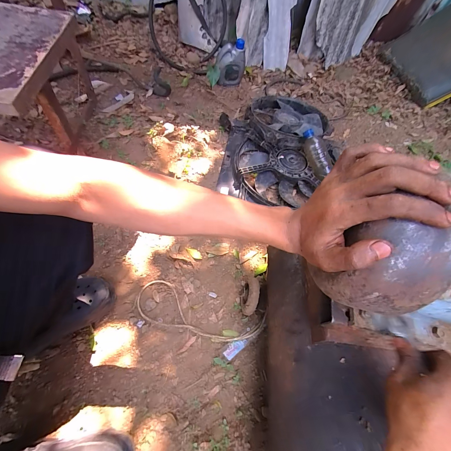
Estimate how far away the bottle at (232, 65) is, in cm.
112.7
